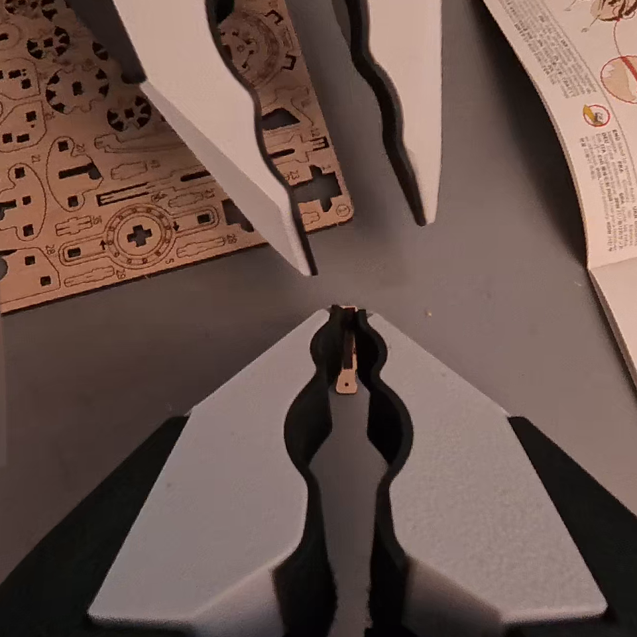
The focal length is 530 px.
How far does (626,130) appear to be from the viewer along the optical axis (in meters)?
0.177

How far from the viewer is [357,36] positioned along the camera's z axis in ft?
0.464

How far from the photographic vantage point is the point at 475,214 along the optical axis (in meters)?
0.190

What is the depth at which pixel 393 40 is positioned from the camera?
13.9 cm

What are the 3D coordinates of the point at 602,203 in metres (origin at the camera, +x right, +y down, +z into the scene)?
(0.095, -0.037, 0.174)

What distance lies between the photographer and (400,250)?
187 mm

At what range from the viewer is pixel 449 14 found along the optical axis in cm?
22.2

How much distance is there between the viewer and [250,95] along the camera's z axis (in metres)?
0.139

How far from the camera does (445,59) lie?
214 mm

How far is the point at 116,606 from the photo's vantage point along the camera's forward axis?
64mm
